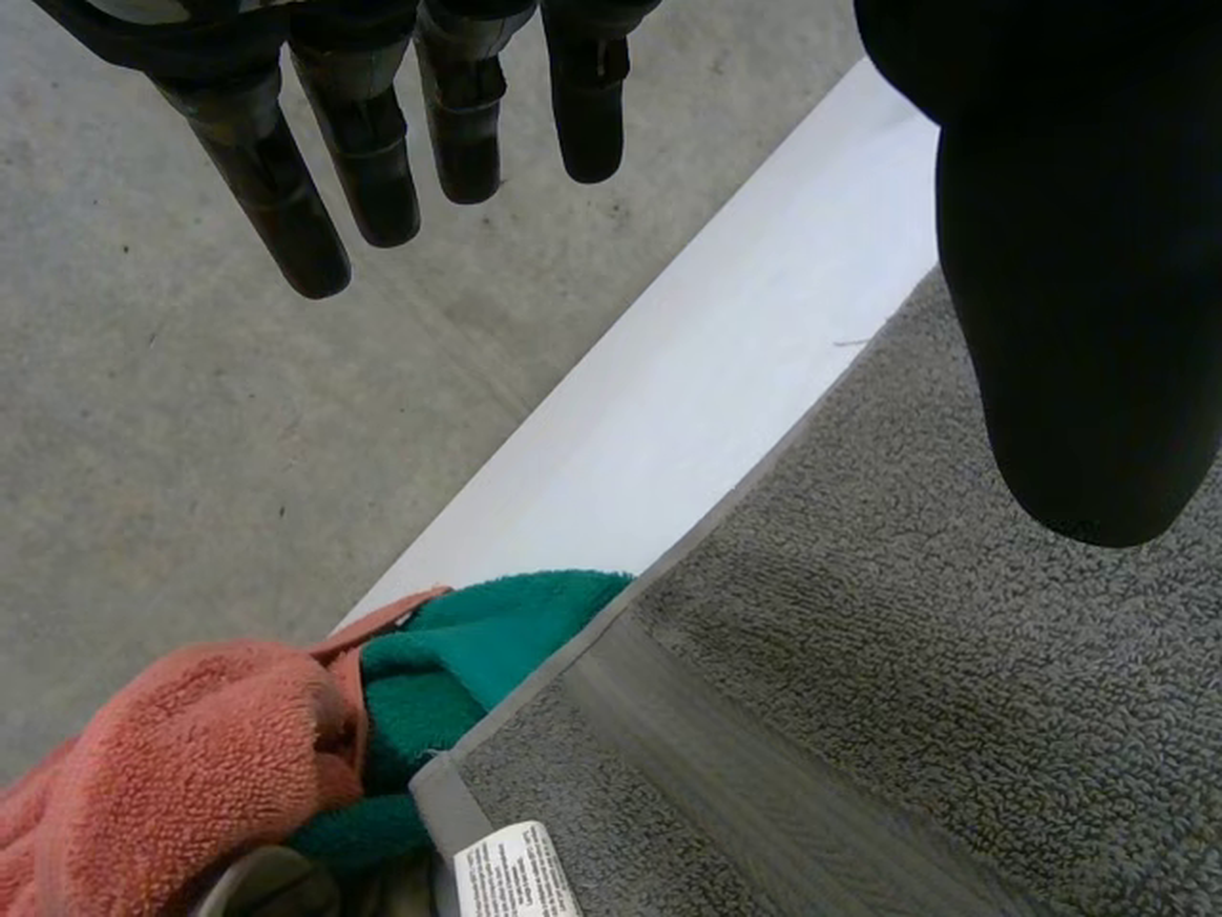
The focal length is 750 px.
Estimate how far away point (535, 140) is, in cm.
70.0
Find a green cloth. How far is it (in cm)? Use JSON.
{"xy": [472, 644], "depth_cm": 30.8}
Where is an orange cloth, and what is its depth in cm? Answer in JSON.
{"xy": [231, 740], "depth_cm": 19.4}
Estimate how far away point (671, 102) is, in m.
0.76
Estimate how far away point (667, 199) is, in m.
0.77
